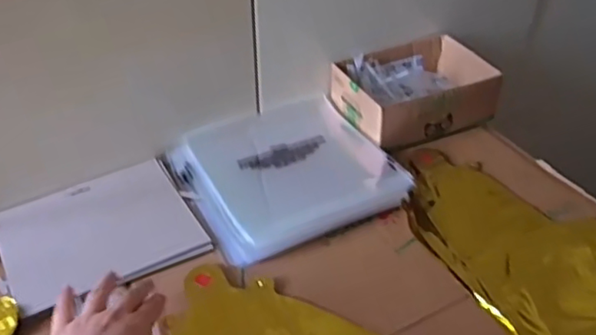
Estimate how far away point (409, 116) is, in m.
0.768
